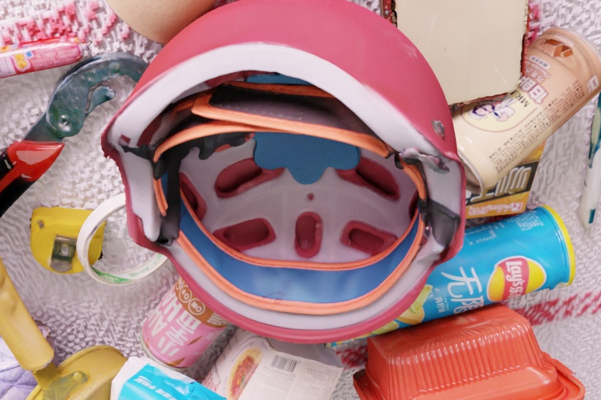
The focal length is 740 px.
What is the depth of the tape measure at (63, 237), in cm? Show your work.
Edges: (30, 240), (103, 240)
True size across the line of sight ≈ 5.8 cm
Apparent size = 103 - 30 = 73 px
Depth = focal length × true size / apparent size = 740 × 5.8 / 73 = 58.8 cm
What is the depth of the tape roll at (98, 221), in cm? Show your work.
Edges: (93, 209), (139, 281)
True size across the line of sight ≈ 6.7 cm
Apparent size = √((139 - 93)² + (281 - 209)²) = 85 px
Depth = focal length × true size / apparent size = 740 × 6.7 / 85 = 58.3 cm
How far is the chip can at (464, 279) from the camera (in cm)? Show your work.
Edges: (362, 338), (571, 280)
True size across the line of sight ≈ 18.6 cm
Apparent size = √((571 - 362)² + (338 - 280)²) = 217 px
Depth = focal length × true size / apparent size = 740 × 18.6 / 217 = 63.4 cm
